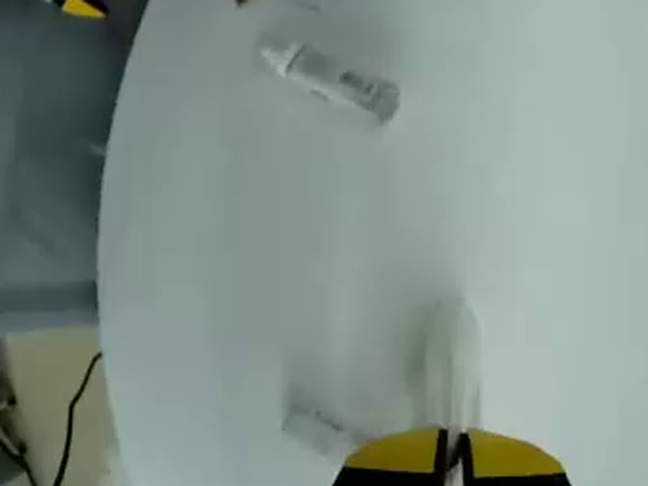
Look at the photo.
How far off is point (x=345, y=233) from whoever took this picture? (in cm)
29.6

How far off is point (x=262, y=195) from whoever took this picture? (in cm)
31.5

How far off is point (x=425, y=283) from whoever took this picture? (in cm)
28.0

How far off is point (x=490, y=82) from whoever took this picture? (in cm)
26.1

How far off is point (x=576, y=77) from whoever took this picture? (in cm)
24.1

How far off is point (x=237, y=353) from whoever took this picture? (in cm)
32.8

